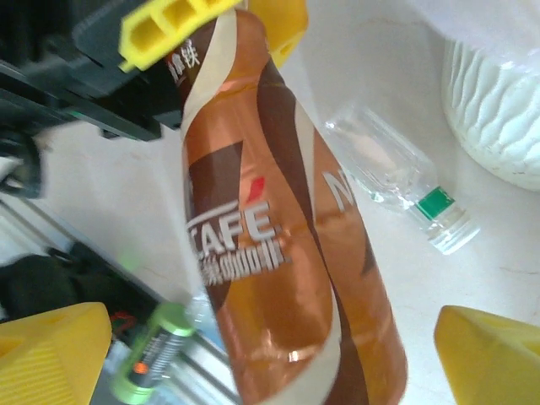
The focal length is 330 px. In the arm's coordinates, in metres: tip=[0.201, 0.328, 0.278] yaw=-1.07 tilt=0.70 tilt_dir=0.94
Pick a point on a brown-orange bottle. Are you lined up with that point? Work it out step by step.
Brown-orange bottle: pixel (278, 254)
Where the gripper would land if lowered straight down: (273, 321)
Offset right in the image ≈ 0.003 m
Offset up in the image ≈ 0.019 m
Image right, in the arm's axes = (cos(yaw), sin(yaw)) = (cos(-1.07), sin(-1.07)) = (0.480, -0.877)
Image up, in the arm's axes = (-sin(yaw), cos(yaw)) = (0.877, 0.480)
Move = offset right * image right + offset up * image up = 0.003 * (0.480, -0.877) + 0.019 * (0.877, 0.480) = (0.018, 0.006) m
Target = tip + move = (0.201, 0.328) + (0.018, 0.006) = (0.219, 0.334) m
Distance to move = sqrt(0.018^2 + 0.006^2) = 0.019 m
Lined up (within 0.02 m)? 0.019 < 0.02, so yes
